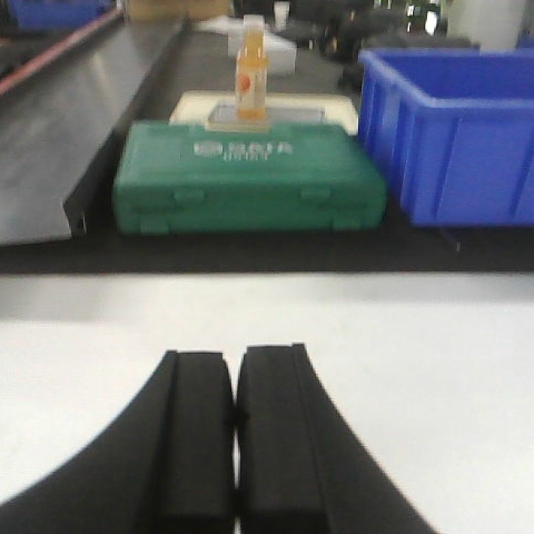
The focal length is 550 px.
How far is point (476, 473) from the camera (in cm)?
44.3
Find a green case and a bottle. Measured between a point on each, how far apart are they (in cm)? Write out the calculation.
Green case: at (247, 177), depth ≈ 68.6 cm
Bottle: at (249, 75), depth ≈ 109.2 cm
Gap across the image ≈ 24.9 cm
Depth gap = 109.2 − 68.6 = 40.6 cm
Total distance = √(gap across the image² + depth gap²) = √(24.9² + 40.6²) = 47.6 cm
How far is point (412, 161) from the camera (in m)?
0.698
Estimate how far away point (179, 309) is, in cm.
62.2
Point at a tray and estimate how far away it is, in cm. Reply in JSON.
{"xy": [186, 108], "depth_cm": 120.6}
